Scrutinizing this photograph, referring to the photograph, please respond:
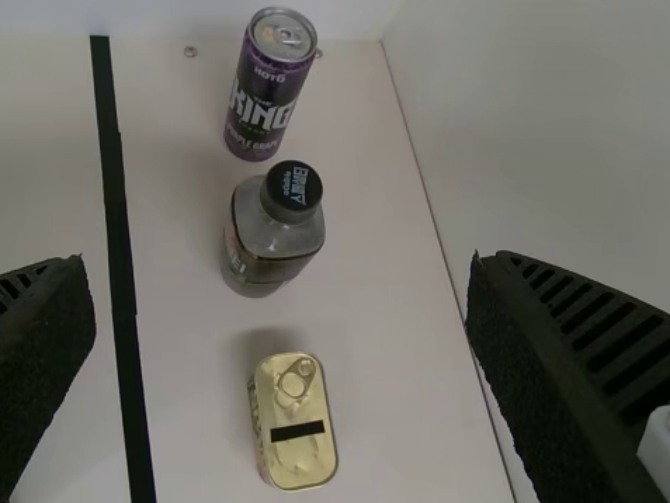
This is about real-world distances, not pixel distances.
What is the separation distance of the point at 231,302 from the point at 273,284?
0.054 m

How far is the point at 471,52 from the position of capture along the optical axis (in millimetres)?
500

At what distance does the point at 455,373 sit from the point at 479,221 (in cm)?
14.5

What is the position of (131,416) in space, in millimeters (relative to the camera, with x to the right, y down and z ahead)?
(-161, 130, 433)

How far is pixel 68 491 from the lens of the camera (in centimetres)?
40.3

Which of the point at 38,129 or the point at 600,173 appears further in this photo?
the point at 38,129

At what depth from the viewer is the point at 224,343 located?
1.554 feet

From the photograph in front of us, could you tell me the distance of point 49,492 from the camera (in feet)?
1.309

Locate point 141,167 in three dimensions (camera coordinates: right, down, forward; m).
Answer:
(-0.181, -0.078, 0.506)

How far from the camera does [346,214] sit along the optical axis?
55.3 centimetres

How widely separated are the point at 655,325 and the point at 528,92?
39.5 centimetres

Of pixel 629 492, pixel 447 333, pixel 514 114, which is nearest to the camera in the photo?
pixel 629 492

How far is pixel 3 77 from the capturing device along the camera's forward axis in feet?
1.630

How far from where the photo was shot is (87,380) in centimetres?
43.2

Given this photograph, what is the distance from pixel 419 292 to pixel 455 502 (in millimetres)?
188

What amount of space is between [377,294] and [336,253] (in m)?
0.055

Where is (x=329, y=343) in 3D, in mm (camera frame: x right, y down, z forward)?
(-5, 82, 501)

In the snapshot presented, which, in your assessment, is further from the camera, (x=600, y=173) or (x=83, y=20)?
(x=83, y=20)

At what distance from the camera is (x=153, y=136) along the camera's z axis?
521mm

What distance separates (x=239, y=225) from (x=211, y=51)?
0.275 meters

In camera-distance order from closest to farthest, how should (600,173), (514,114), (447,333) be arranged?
1. (600,173)
2. (514,114)
3. (447,333)

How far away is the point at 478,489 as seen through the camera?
495mm
